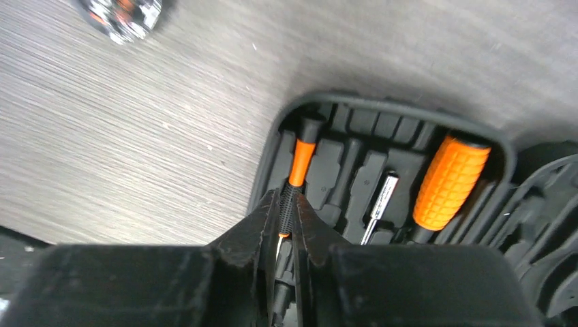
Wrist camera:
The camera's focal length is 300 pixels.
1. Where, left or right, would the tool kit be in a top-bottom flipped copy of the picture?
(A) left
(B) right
(B)
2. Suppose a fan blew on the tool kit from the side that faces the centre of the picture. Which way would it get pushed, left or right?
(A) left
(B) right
(B)
